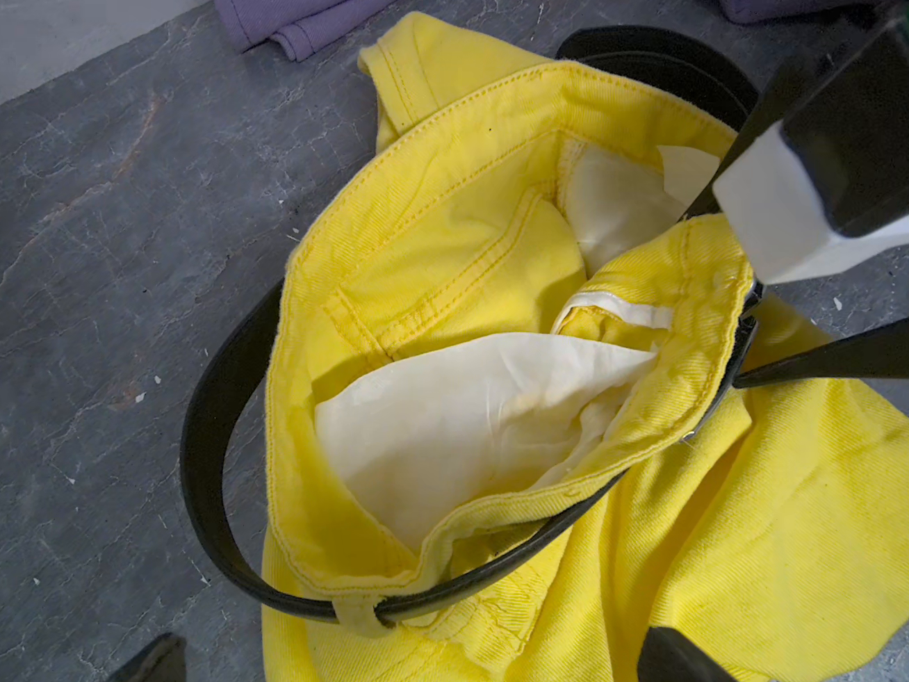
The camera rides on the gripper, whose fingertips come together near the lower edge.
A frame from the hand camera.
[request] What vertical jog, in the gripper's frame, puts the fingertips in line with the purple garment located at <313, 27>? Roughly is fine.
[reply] 16 centimetres up
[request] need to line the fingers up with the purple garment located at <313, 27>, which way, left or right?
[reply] left
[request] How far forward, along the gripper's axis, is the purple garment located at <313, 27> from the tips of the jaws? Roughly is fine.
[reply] 34 centimetres
